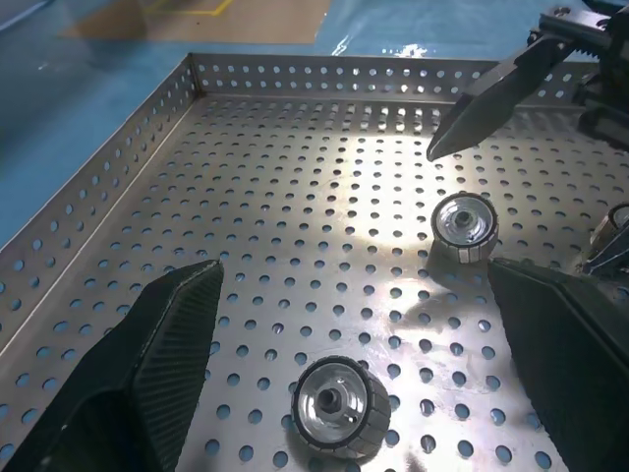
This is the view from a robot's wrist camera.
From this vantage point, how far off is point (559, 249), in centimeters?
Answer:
around 22.3cm
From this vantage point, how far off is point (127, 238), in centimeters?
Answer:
around 25.5cm
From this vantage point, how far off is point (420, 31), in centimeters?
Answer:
around 44.3cm
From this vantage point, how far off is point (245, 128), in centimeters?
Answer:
around 33.7cm
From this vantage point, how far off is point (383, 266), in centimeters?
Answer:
around 22.7cm
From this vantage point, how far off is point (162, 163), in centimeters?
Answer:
around 30.8cm
